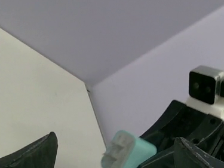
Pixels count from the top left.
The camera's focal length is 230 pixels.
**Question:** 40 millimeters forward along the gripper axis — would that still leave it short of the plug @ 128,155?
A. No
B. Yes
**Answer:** A. No

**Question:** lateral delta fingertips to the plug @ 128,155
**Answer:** 9 millimeters right

